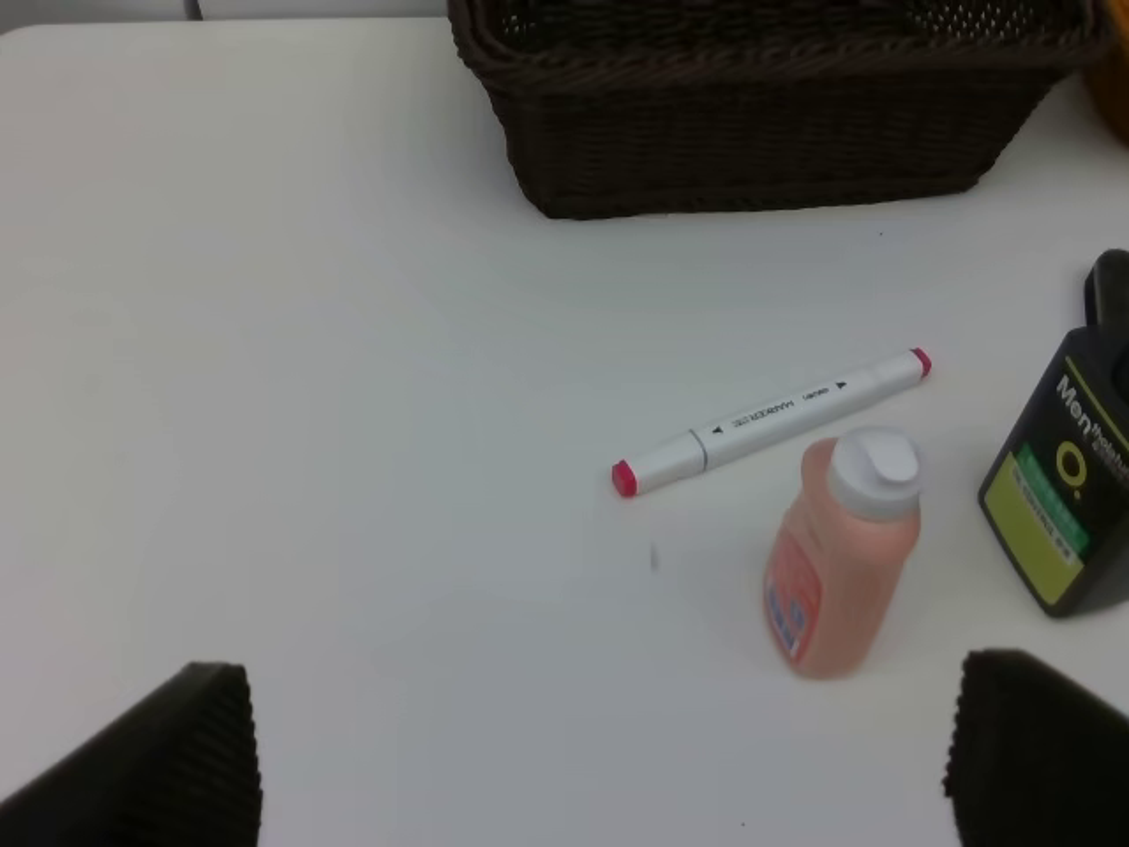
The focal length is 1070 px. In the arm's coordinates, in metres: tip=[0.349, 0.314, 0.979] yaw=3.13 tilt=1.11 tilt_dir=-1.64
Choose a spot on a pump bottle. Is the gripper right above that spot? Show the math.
Pump bottle: pixel (1059, 512)
Where the gripper would land: below the image
Offset right in the image ≈ 0.187 m
Offset up in the image ≈ 0.165 m
Image right, in the arm's axes = (cos(yaw), sin(yaw)) = (cos(3.13), sin(3.13)) = (-1.000, 0.012)
Image up, in the arm's axes = (-sin(yaw), cos(yaw)) = (-0.012, -1.000)
Move = offset right · image right + offset up · image up = 0.187 · (-1.000, 0.012) + 0.165 · (-0.012, -1.000) = (-0.189, -0.163) m
Goal = tip + move = (0.349, 0.314) + (-0.189, -0.163) = (0.160, 0.151) m
Length of the move = √((-0.189)² + (-0.163)²) = 0.250 m
Lined up (within 0.02 m)? 0.250 ≥ 0.02, so no
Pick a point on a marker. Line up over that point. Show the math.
Marker: pixel (771, 422)
Where the gripper would land: below the image
Offset right in the image ≈ 0.102 m
Offset up in the image ≈ 0.231 m
Image right, in the arm's axes = (cos(yaw), sin(yaw)) = (cos(3.13), sin(3.13)) = (-1.000, 0.012)
Image up, in the arm's axes = (-sin(yaw), cos(yaw)) = (-0.012, -1.000)
Move = offset right · image right + offset up · image up = 0.102 · (-1.000, 0.012) + 0.231 · (-0.012, -1.000) = (-0.105, -0.230) m
Goal = tip + move = (0.349, 0.314) + (-0.105, -0.230) = (0.244, 0.084) m
Length of the move = √((-0.105)² + (-0.230)²) = 0.253 m
Lined up already (within 0.02 m)? 0.253 ≥ 0.02, so no
